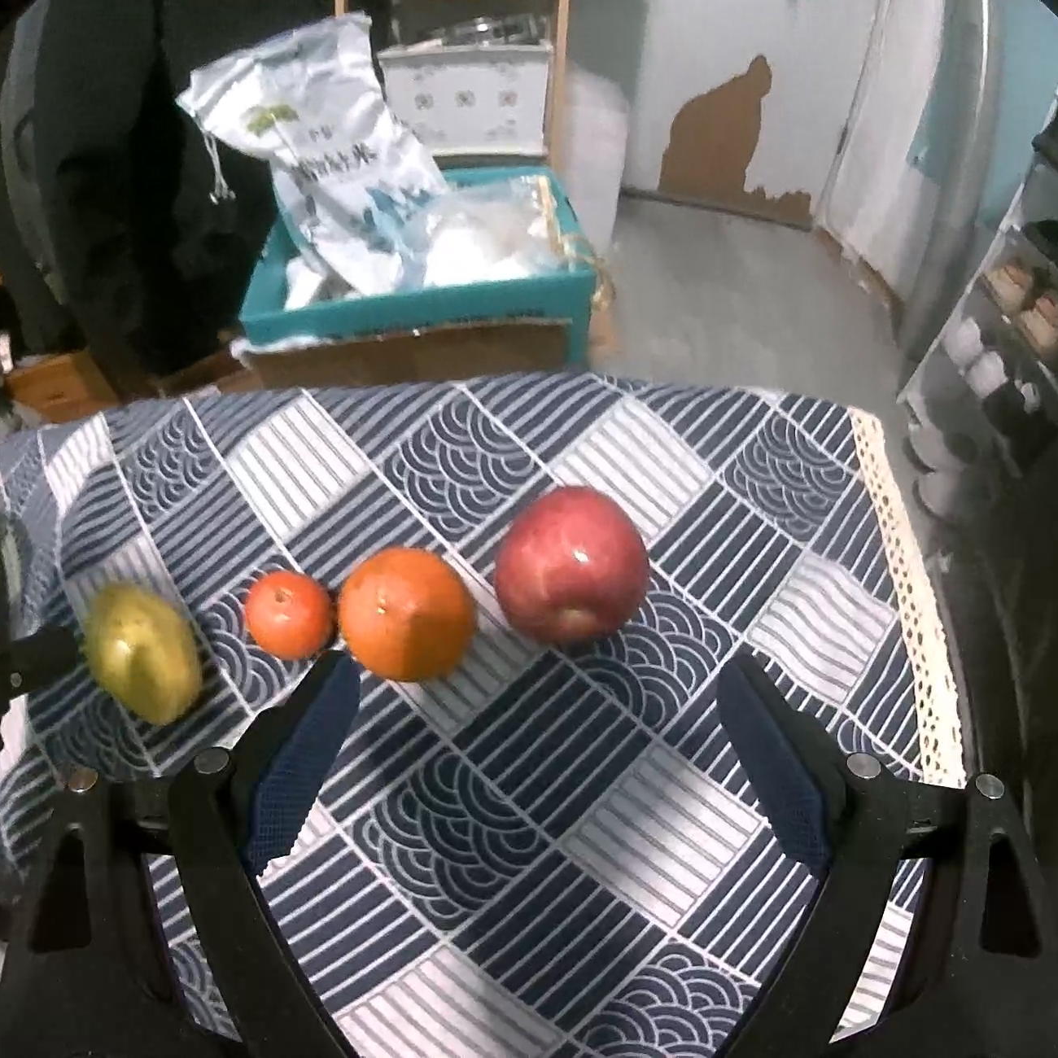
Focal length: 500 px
Q1. After turning the printed photo 360 degrees, which side of the red apple located at 574,560 is the small red fruit located at 289,608 on, right or left?
A1. Left

Q2. From the camera's view, is the claim 'the red apple located at 574,560 is not right of the small red fruit located at 289,608' mistaken?
A2. Yes

